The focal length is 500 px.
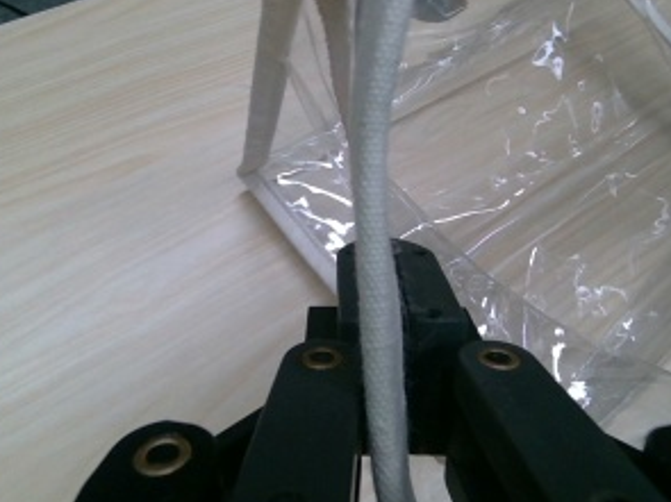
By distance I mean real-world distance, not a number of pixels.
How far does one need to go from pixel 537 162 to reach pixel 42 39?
287 millimetres

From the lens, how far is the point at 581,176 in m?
0.283

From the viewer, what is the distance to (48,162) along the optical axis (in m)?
0.248

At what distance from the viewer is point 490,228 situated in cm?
26.2

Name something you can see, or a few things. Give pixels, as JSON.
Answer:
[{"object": "white rope handle", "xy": [371, 212]}]

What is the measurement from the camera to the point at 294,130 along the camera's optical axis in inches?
10.70

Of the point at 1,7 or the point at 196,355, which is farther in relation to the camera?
the point at 1,7

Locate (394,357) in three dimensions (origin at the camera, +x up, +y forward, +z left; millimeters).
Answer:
(-17, 76, -9)

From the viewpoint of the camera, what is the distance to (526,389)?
69mm

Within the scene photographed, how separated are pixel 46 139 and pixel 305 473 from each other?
0.258 meters

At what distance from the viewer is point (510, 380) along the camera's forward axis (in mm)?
71

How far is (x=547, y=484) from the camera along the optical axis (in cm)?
5.2

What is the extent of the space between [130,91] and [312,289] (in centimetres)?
14.9

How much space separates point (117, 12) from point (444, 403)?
0.988ft

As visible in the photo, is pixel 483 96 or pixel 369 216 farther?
pixel 483 96

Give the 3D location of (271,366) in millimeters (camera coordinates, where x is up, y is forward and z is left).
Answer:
(-52, 223, 29)

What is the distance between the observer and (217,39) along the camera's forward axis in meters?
0.291
